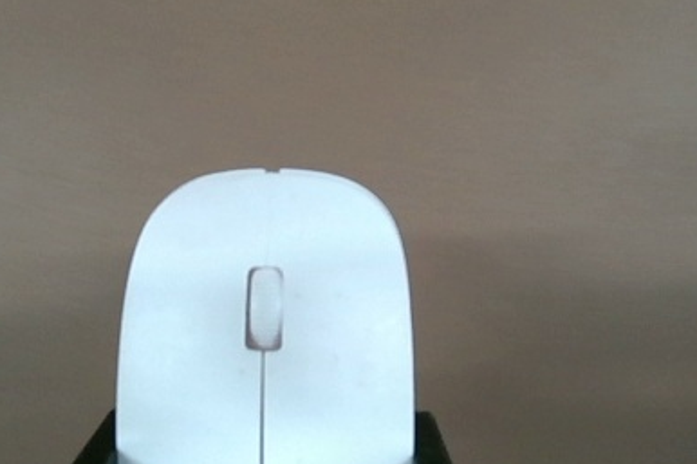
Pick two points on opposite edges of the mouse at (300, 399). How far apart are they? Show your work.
Actual span ≈ 5.4 cm
Edges: (116, 399), (412, 399)
Apparent span = 412 - 116 = 296 px
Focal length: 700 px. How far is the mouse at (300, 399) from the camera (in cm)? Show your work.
Distance = focal length * actual span / apparent span = 700 * 5.4 / 296 = 12.8 cm
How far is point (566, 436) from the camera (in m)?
0.259
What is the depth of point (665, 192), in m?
0.262
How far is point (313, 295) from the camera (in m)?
0.130
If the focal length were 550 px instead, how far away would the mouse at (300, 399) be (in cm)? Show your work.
Distance = focal length * actual span / apparent span = 550 * 5.4 / 296 = 10.0 cm
